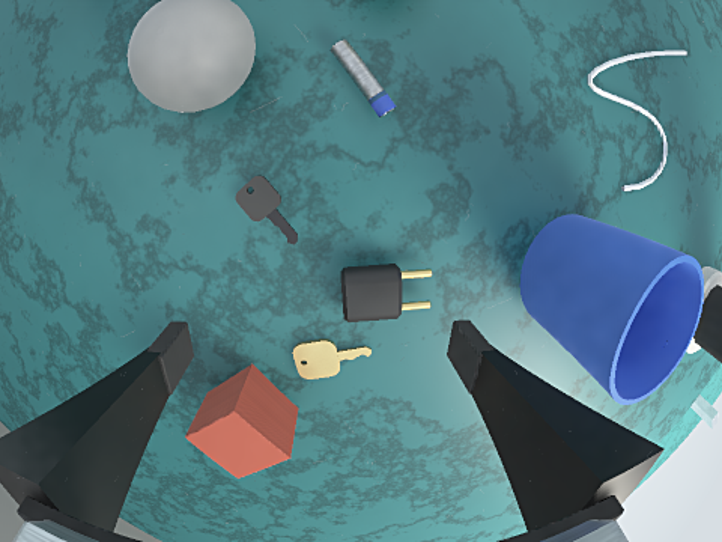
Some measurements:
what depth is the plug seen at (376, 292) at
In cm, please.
17.3 cm.

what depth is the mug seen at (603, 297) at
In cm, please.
12.0 cm.

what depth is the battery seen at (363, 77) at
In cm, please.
14.3 cm.

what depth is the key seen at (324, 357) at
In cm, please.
19.9 cm.

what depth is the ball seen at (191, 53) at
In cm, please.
9.3 cm.

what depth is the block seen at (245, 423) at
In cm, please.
15.9 cm.

